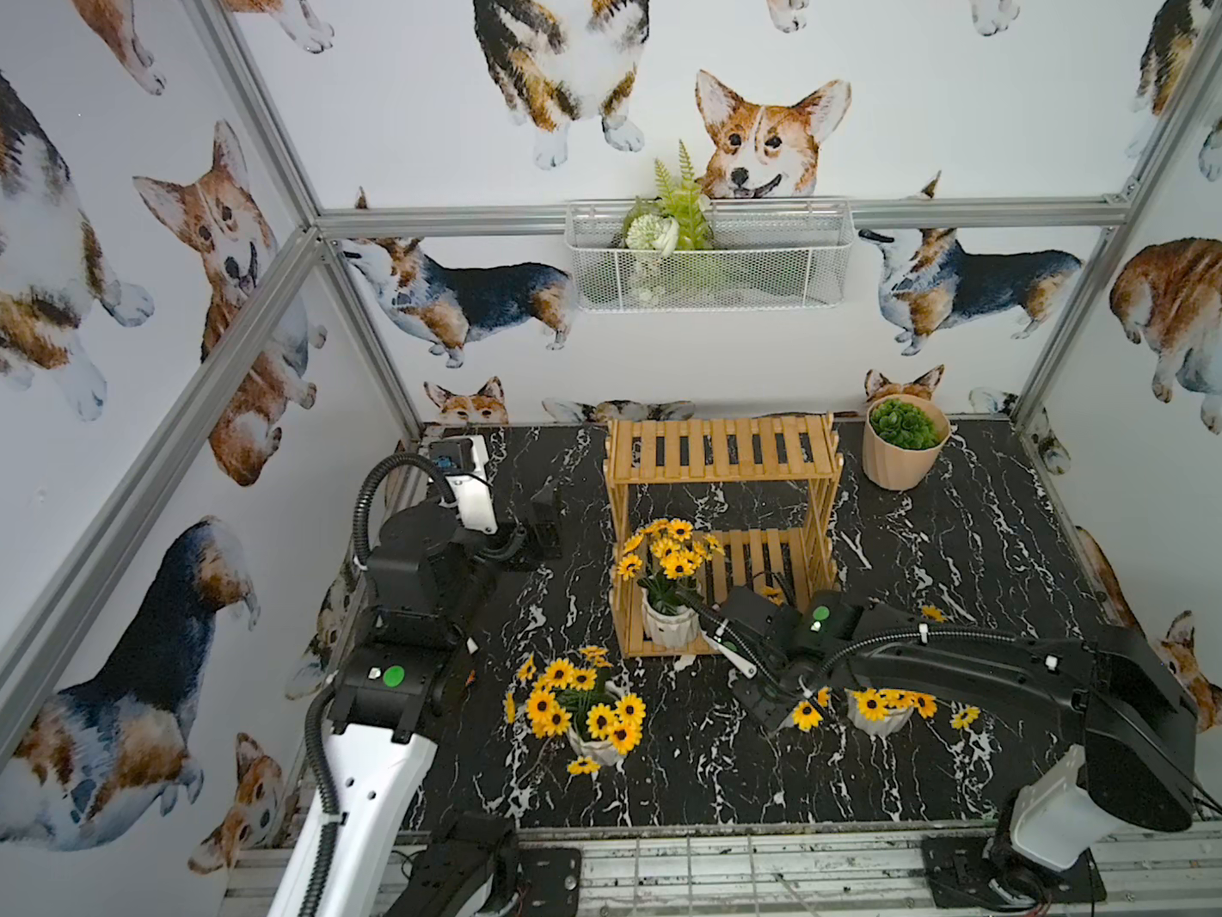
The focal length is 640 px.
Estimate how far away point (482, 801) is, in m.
0.82
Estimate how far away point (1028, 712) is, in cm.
48.0
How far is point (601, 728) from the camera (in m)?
0.74
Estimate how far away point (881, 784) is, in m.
0.83
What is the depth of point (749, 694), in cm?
72.2
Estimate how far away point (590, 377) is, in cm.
121.0
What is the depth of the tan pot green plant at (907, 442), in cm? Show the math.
Actual size ≈ 16.7 cm
Endpoints: (907, 394), (907, 489)
Size in pixels = 489 − 394 = 95 px
Distance = focal length × actual size / size in pixels = 640 × 16.7 / 95 = 112.5 cm
